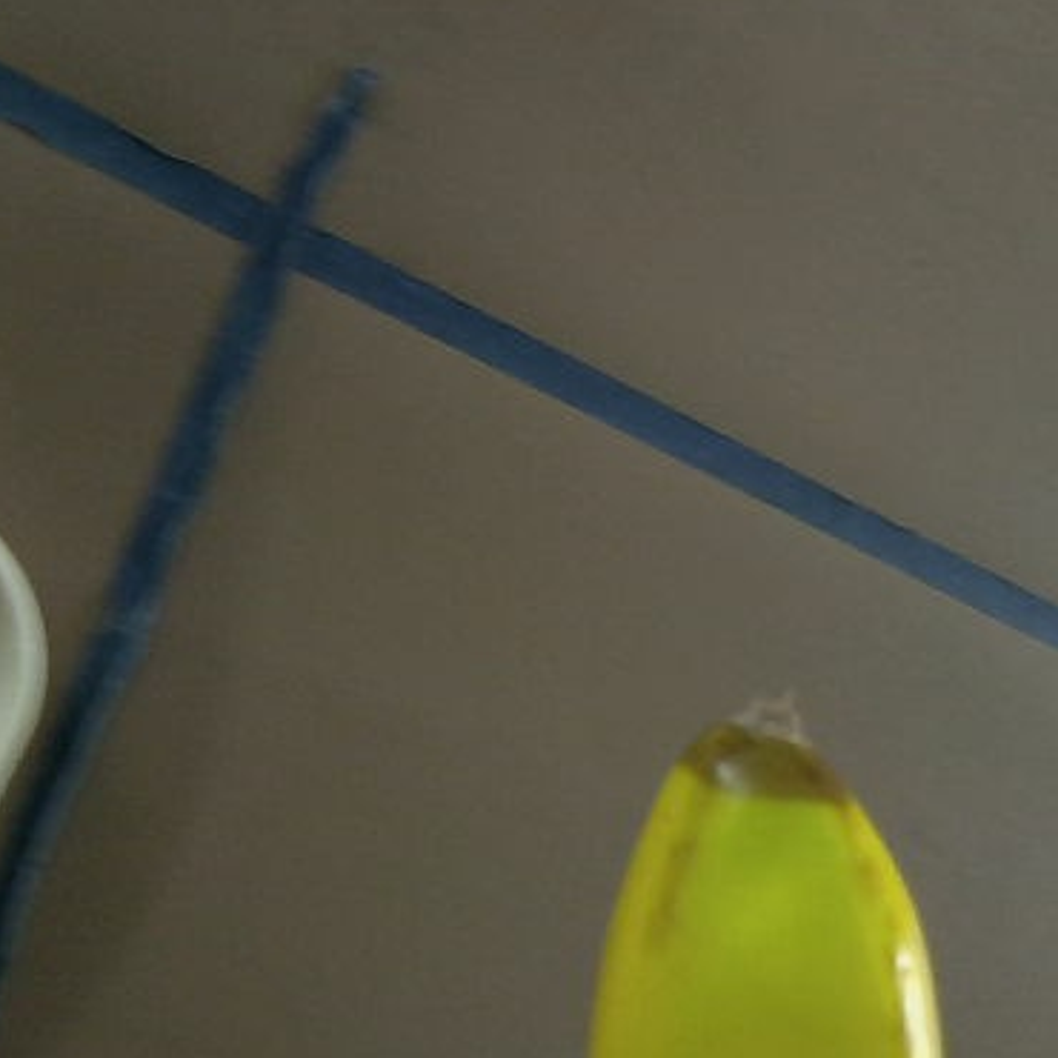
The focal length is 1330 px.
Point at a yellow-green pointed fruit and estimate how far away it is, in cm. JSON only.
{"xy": [770, 1050], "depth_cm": 11.7}
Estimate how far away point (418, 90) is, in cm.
26.8
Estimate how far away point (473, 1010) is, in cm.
27.2
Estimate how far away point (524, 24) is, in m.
0.275
